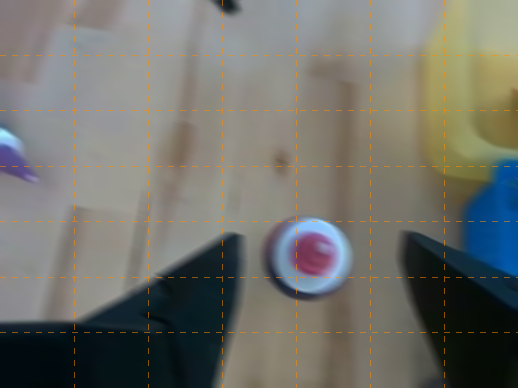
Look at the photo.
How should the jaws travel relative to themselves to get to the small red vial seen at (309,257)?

0.7cm to the left, 0.9cm down and 1.2cm forward from the fingertips.

